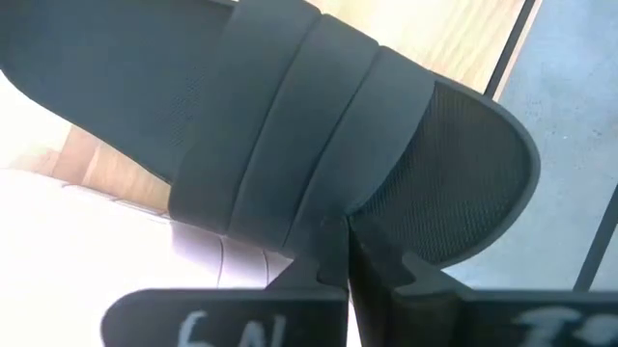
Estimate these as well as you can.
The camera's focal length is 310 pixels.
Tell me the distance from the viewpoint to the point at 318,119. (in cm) 11.4 centimeters
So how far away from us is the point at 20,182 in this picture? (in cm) 15.3 centimeters
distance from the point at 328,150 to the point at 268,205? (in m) 0.031 meters
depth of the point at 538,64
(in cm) 94.4 centimeters
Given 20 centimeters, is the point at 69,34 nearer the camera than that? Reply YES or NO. YES
